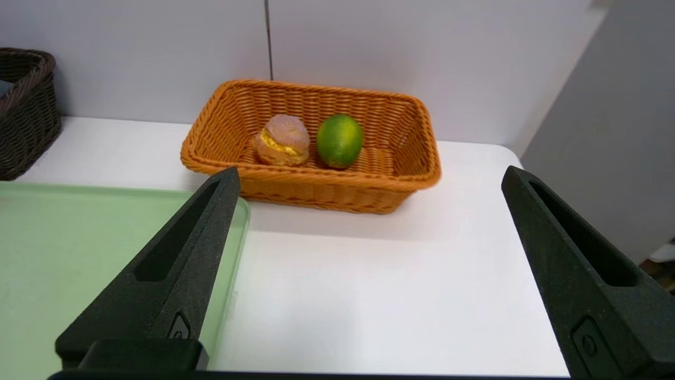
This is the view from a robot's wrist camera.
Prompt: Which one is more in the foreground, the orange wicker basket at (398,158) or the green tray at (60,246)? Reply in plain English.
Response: The orange wicker basket at (398,158) and the green tray at (60,246) differ in depth, and the closer of them is the green tray.

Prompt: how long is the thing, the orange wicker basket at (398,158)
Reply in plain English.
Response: The physical length of the orange wicker basket at (398,158) comes to roughly 29.5 cm.

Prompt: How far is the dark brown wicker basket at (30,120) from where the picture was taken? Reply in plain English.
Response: Looking through the camera, the dark brown wicker basket at (30,120) is about 44.7 cm away.

